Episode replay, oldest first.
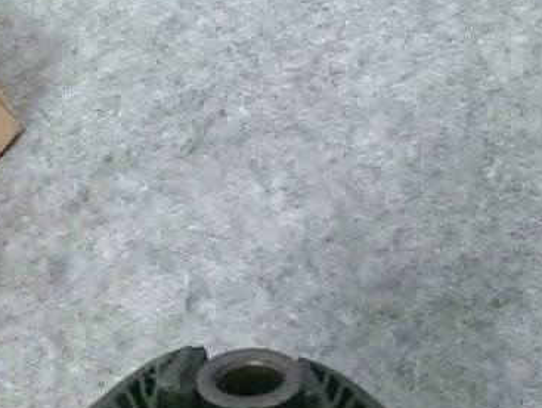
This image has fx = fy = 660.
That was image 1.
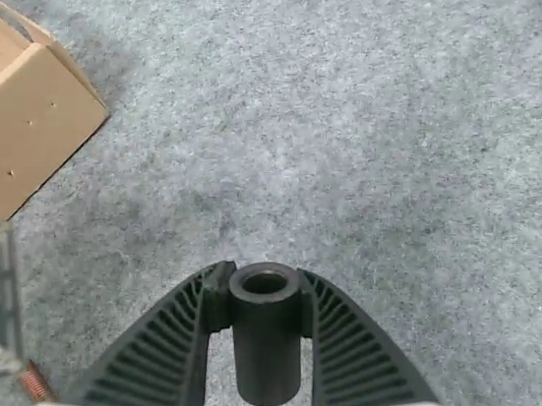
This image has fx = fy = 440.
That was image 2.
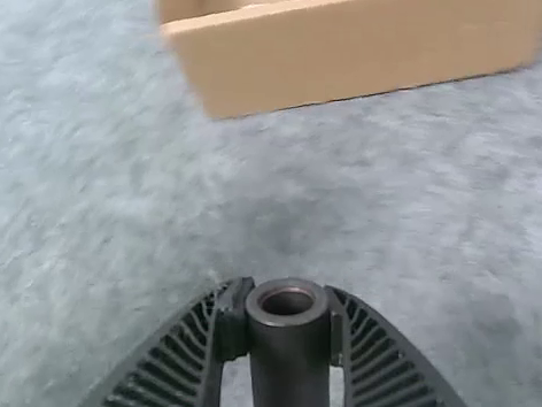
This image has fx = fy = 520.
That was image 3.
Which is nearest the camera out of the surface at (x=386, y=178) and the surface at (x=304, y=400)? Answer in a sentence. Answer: The surface at (x=304, y=400) is in front.
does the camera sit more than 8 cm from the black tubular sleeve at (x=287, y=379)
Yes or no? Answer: yes
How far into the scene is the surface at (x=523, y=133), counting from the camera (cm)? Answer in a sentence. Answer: The camera is 25.6 cm from the surface at (x=523, y=133).
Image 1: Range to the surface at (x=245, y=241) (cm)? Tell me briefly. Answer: 25.4 cm or so.
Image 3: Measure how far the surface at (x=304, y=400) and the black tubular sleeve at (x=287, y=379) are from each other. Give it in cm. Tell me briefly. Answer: ~0.9 cm
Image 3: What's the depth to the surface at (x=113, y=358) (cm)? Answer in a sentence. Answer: Its depth is about 24.5 cm.
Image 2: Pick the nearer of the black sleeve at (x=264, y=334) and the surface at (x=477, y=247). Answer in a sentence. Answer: The black sleeve at (x=264, y=334) sits closer.
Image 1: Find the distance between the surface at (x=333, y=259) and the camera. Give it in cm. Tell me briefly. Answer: 24.3 cm, roughly.
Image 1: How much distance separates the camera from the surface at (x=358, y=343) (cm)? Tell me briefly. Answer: 22.5 cm or so.
